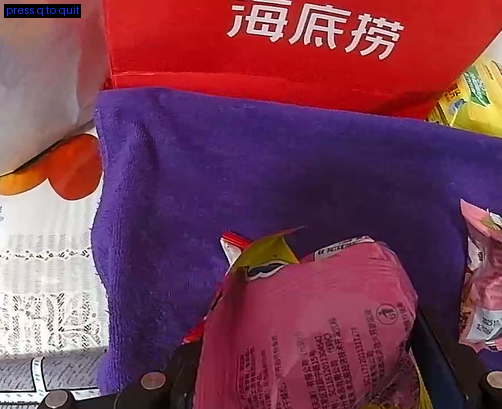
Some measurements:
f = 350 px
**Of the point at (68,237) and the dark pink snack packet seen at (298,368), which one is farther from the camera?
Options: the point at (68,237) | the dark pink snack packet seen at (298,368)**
the point at (68,237)

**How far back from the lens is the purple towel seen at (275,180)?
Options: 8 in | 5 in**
8 in

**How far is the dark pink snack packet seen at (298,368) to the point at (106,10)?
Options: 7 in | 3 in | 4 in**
7 in

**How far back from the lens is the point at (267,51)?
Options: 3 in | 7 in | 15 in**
7 in

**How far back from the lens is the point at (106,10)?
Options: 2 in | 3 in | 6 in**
6 in

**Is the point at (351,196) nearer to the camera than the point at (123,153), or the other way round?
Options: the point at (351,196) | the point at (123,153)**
the point at (123,153)

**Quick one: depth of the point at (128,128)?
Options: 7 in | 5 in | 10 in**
7 in

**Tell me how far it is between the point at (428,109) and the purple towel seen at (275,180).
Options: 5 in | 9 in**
5 in

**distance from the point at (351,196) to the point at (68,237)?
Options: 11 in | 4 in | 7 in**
7 in

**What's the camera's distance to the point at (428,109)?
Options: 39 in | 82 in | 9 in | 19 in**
9 in

